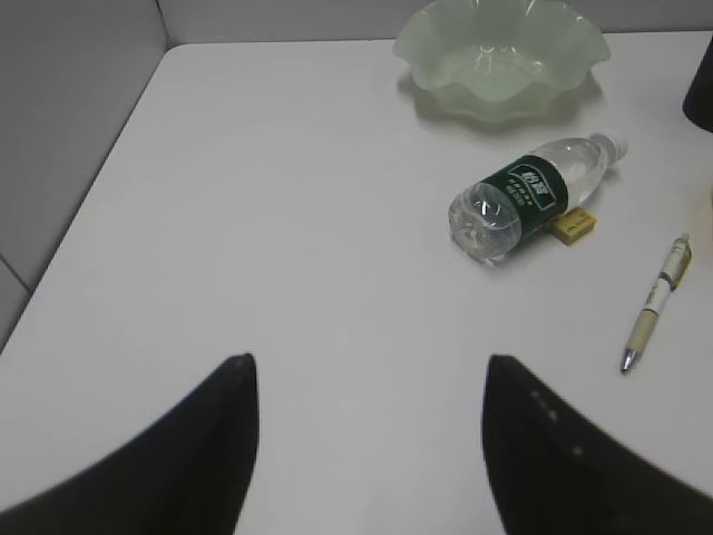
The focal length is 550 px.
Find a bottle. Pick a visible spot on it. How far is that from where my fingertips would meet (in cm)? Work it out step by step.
Where the fingertips would meet: pixel (369, 409), depth ≈ 12.0 cm
Bottle: pixel (553, 178), depth ≈ 42.8 cm
Forward = object depth - fingertip depth = 42.8 - 12.0 = 30.8 cm
Right of the fingertips ≈ 15.0 cm
Down from the fingertips ≈ -8.9 cm
Straight-line distance = √(forward² + right² + down²) = √(30.8² + 15.0² + (-8.9)²) = 35.4 cm
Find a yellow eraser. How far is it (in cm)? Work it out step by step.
Position in the image: (575, 223)
Edges: (556, 237), (589, 214)
Apparent size = √((589 - 556)² + (237 - 214)²) = 40 px
Real size ≈ 3.5 cm
Distance = focal length × real size / apparent size = 550 × 3.5 / 40 = 48.1 cm
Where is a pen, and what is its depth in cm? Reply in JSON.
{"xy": [676, 262], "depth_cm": 42.3}
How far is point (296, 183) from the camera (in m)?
0.519
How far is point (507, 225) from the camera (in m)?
0.412
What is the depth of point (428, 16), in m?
0.611
